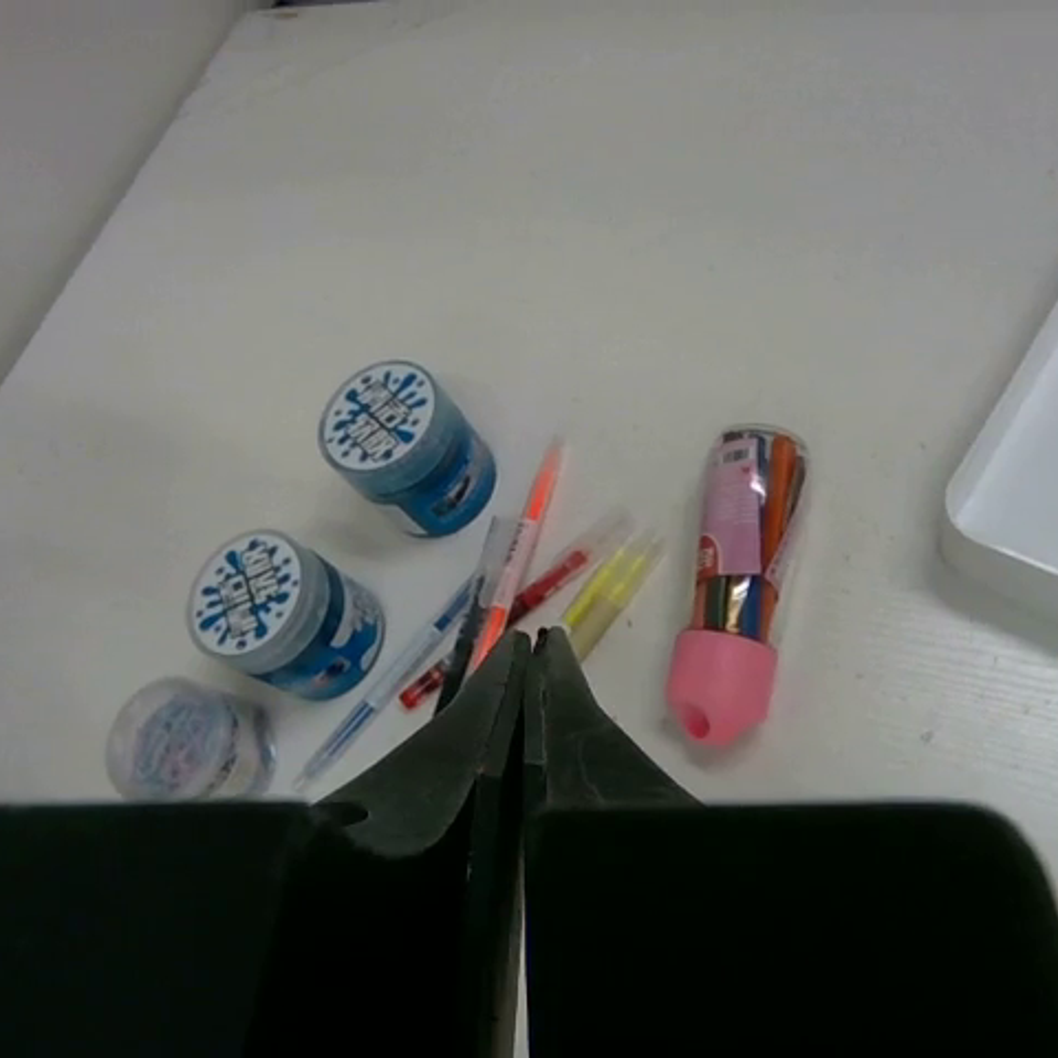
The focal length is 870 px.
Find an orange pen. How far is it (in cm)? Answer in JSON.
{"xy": [545, 483], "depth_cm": 43.7}
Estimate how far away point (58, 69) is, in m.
0.63
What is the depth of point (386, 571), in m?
0.45
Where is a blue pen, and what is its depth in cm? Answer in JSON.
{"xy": [389, 684], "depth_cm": 41.7}
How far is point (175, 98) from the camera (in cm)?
71.4
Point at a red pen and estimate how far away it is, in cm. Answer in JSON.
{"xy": [609, 534], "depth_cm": 41.9}
